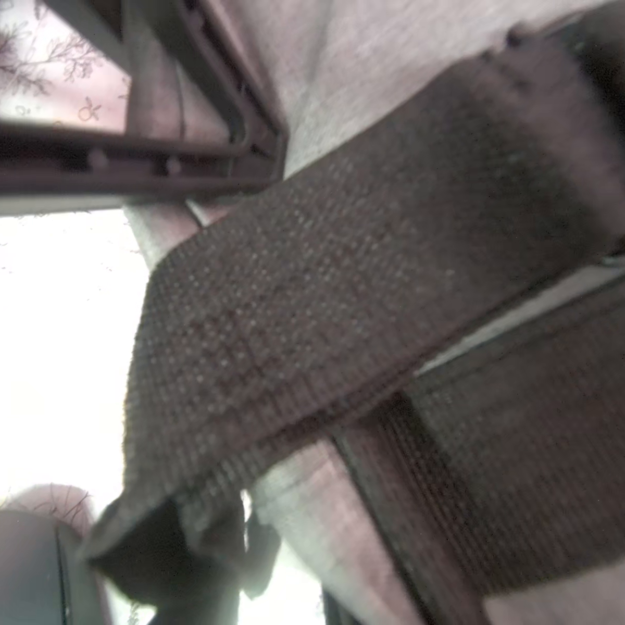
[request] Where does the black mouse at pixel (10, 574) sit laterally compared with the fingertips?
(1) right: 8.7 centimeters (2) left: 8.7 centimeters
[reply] 2
